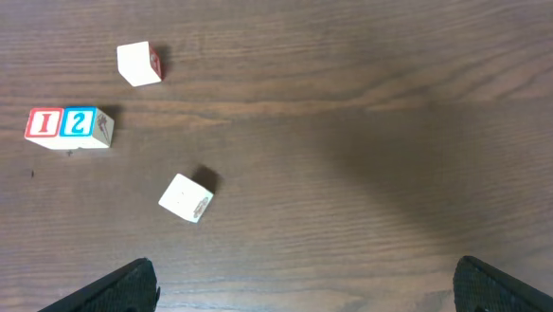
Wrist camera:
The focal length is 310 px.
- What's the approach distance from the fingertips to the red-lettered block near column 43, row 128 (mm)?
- 193 millimetres
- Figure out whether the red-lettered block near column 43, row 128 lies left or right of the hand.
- left
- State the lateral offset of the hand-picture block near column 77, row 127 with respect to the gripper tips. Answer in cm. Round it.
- 20 centimetres to the left
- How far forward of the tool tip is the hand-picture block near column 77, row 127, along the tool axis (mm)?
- 194 millimetres
